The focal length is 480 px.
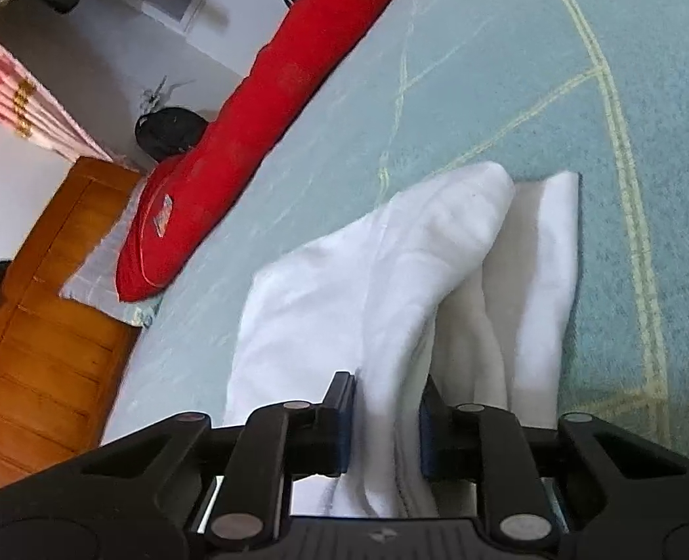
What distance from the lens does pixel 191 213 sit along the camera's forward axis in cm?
101.3

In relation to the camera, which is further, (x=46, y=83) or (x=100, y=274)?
(x=46, y=83)

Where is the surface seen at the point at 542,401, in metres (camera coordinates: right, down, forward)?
(0.052, 0.033, 0.118)

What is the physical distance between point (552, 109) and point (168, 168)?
5.334 feet

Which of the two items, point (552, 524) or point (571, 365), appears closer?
point (552, 524)

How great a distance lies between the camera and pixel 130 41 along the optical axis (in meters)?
2.52

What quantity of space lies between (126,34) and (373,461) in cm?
318.9

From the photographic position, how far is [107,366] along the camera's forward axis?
4.981 ft

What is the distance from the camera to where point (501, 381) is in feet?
0.42

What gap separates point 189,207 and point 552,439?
1018 millimetres

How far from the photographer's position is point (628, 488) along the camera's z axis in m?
0.06

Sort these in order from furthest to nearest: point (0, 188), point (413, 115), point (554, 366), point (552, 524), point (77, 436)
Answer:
point (0, 188), point (77, 436), point (413, 115), point (554, 366), point (552, 524)

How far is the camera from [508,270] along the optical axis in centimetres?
14.6

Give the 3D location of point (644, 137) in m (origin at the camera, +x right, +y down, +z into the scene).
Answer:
(0.097, -0.046, 0.131)

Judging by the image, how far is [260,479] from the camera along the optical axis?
0.07 meters

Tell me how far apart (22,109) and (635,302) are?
93.74 inches

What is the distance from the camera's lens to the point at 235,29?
104.98 inches
